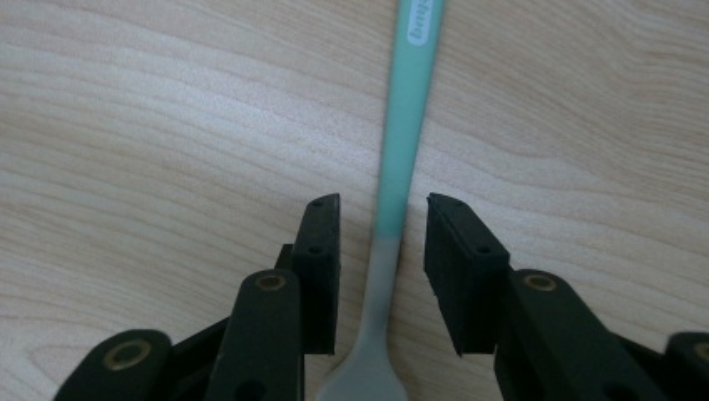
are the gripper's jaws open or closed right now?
they're open, with a gap between them.
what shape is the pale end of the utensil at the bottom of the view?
a thin neck widening into a rounded end
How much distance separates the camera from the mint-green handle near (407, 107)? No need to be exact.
About 121 mm.
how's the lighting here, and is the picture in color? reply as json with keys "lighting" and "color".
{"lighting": "somewhat dim, with a soft bright patch on the left side of the surface", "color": true}
